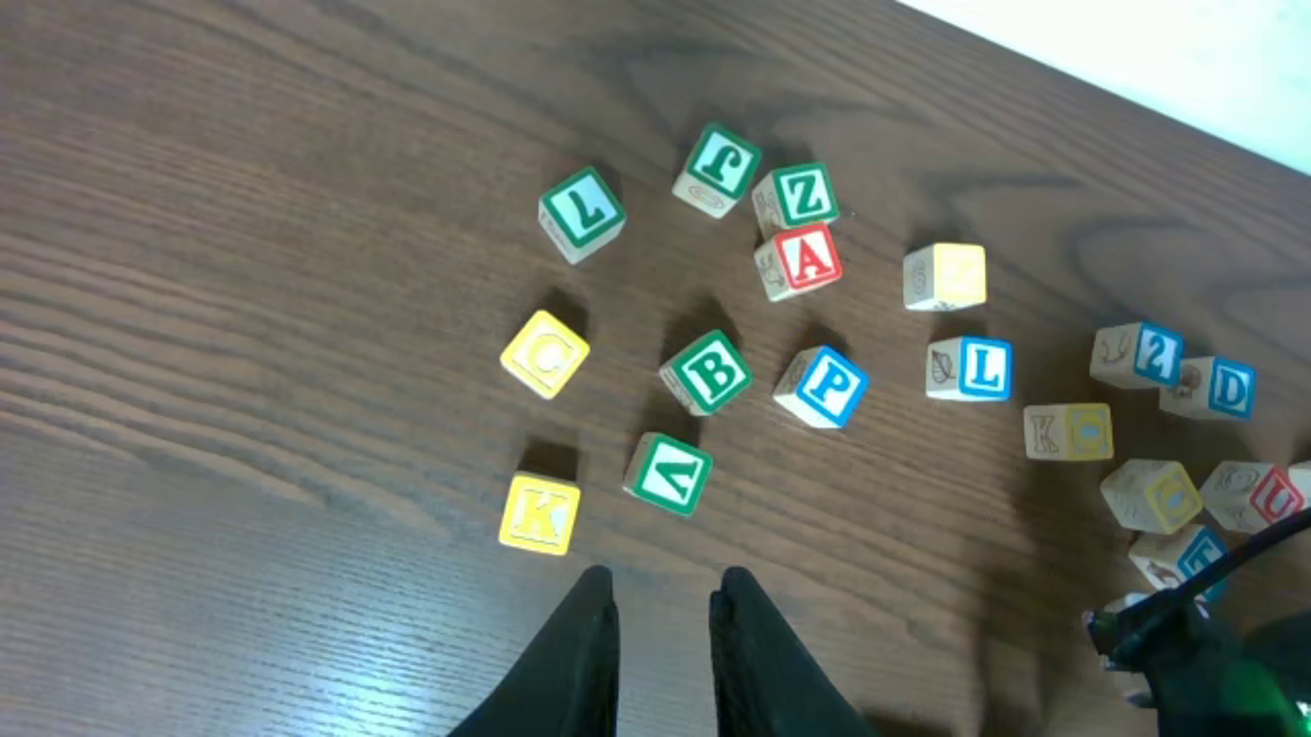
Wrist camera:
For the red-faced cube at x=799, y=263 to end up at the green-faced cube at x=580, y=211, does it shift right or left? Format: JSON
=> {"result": "left"}
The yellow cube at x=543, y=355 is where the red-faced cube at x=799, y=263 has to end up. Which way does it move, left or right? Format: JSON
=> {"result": "left"}
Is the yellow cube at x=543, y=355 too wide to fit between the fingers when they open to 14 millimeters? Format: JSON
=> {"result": true}
